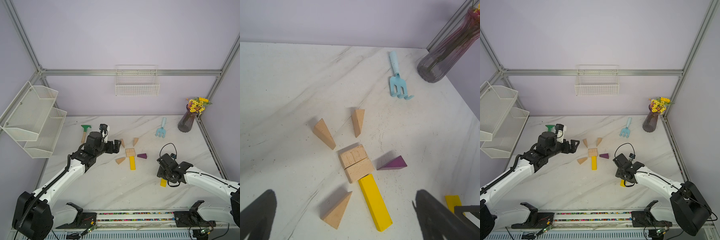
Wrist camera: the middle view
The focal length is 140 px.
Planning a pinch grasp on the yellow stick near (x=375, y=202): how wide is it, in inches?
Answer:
1.3 in.
